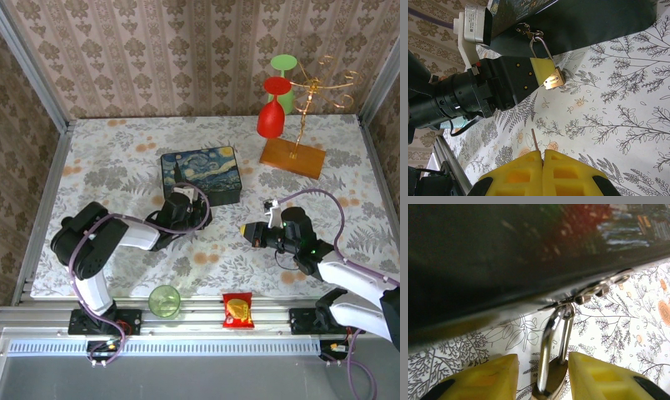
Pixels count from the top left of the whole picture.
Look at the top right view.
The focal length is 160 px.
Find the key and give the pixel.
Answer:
(535, 142)

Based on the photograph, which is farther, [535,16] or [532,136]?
[532,136]

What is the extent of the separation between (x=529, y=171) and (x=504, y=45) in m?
0.217

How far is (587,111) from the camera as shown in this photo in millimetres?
187

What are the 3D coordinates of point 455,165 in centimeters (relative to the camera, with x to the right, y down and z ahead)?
(-22.9, 18.3, 42.9)

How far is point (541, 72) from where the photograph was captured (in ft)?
0.656

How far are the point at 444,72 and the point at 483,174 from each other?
51.3 centimetres

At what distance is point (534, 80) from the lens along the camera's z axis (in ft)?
0.637

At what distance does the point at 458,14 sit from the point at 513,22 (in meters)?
0.614

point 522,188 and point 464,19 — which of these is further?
point 464,19

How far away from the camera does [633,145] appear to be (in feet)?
0.471

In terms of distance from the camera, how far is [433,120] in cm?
19.2

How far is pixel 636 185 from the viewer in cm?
13.4

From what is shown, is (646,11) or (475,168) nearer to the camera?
(646,11)

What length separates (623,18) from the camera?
0.503ft

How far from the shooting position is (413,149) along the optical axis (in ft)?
2.035

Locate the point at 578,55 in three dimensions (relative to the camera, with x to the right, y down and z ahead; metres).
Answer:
(0.054, -0.059, 0.221)

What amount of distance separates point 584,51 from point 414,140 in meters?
0.722
